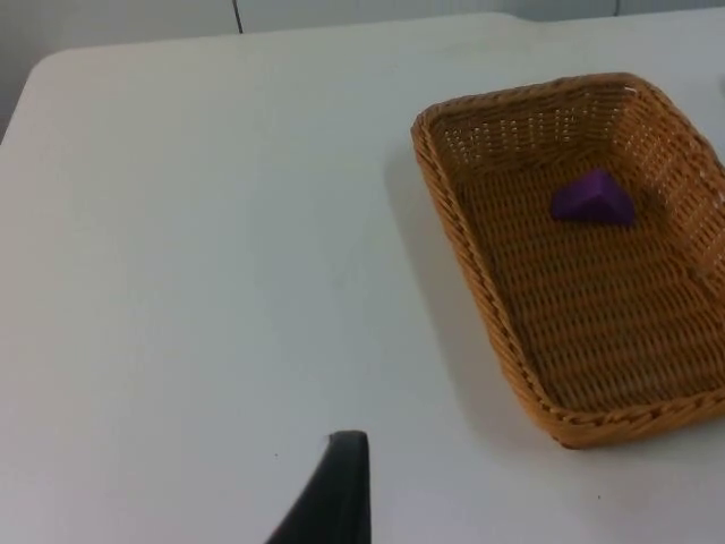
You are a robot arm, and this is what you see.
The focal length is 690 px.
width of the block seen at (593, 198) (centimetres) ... 4.0
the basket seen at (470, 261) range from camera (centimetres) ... 44.9
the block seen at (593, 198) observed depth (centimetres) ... 51.5
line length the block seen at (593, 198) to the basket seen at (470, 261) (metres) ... 0.128
